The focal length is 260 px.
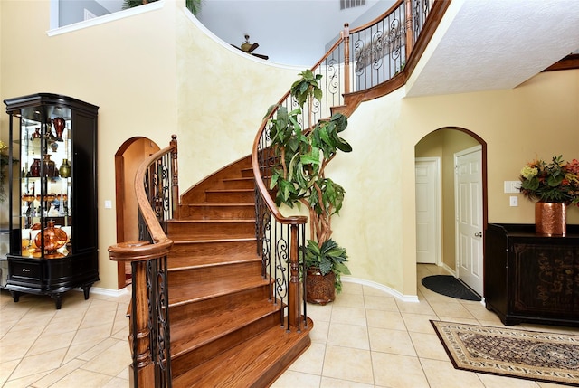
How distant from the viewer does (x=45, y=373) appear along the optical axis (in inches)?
78.0

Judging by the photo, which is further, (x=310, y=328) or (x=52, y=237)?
(x=52, y=237)

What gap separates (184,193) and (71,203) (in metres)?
1.35

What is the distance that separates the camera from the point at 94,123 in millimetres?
3510

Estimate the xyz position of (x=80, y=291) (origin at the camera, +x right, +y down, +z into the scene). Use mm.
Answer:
(-2920, 1362, 3633)

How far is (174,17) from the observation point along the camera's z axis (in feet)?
10.7

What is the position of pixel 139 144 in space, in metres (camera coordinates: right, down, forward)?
(-2.77, -0.92, 4.82)

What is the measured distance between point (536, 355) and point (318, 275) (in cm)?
196

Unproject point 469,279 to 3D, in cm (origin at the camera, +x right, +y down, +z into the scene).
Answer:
(250, 120, 363)

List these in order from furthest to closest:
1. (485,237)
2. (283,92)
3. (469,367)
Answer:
1. (283,92)
2. (485,237)
3. (469,367)

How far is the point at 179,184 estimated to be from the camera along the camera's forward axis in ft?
11.2

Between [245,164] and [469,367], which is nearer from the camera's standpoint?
[469,367]

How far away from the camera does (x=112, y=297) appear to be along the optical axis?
11.4 feet

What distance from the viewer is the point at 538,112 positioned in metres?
2.93

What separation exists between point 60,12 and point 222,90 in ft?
9.17

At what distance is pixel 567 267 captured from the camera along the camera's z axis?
2.44 metres

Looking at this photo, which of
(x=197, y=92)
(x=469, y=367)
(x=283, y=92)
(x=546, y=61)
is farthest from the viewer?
(x=283, y=92)

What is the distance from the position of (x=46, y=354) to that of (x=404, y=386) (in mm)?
2904

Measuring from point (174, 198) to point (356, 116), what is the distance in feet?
8.94

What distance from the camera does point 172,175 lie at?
10.5 ft

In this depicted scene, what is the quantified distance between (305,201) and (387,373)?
2.02 m

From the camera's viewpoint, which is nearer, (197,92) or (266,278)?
(266,278)

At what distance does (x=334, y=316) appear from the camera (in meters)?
2.85
